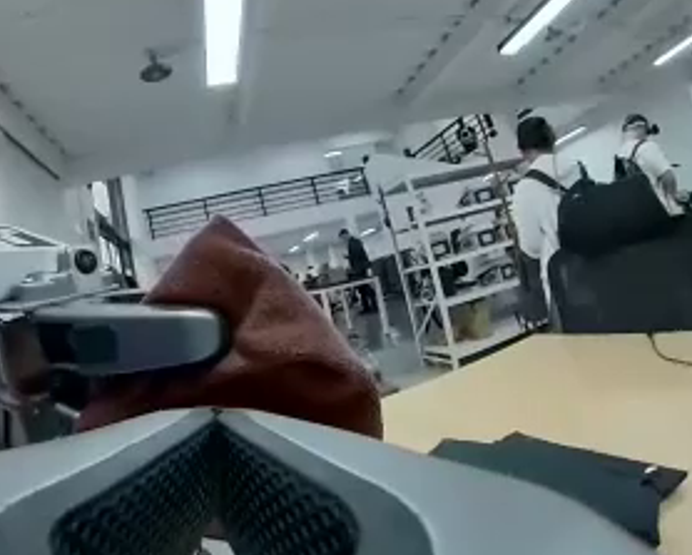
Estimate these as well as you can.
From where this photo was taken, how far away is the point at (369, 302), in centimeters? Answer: I'd estimate 425.2 centimeters.
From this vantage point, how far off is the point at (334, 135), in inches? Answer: About 151.1 inches from the camera.
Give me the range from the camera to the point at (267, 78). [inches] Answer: Looks like 111.7 inches.
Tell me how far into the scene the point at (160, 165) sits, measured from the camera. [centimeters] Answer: Depth: 331.7 centimeters.
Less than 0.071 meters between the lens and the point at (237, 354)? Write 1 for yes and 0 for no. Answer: 0
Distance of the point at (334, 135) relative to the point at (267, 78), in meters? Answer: My estimate is 1.138 meters.
